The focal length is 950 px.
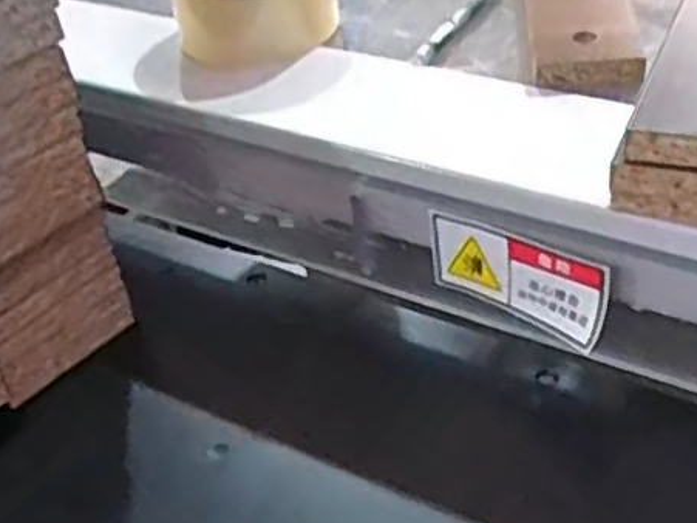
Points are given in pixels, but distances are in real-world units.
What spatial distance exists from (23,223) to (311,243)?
0.162 metres

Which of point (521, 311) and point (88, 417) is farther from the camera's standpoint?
point (88, 417)

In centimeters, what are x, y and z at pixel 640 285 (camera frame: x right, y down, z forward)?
(13.9, 1.1, 44.8)

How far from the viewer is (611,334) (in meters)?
0.462

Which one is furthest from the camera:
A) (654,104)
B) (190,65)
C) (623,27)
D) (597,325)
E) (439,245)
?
(190,65)

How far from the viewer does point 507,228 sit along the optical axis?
1.559ft

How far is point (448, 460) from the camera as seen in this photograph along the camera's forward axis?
0.537 meters

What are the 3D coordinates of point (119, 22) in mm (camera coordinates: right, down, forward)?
(-140, -146, 593)

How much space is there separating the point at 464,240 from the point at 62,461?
0.888 feet

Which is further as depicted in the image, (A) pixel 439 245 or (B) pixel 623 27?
(B) pixel 623 27

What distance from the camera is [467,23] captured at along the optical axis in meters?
0.628

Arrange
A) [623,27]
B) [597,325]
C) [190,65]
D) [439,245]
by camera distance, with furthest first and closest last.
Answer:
[190,65], [623,27], [439,245], [597,325]

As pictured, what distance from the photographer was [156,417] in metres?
0.533

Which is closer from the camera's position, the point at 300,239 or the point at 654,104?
the point at 654,104

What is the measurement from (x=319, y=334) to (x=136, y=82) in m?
0.210

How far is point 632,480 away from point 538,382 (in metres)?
0.074

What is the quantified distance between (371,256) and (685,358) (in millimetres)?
191

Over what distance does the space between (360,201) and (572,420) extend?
0.168 metres

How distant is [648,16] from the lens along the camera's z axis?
0.580 metres

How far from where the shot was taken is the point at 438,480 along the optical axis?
53.8 centimetres

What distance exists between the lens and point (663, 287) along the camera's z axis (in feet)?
1.455

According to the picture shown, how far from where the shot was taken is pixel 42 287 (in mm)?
543

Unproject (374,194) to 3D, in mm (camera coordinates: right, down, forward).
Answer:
(15, -37, 530)
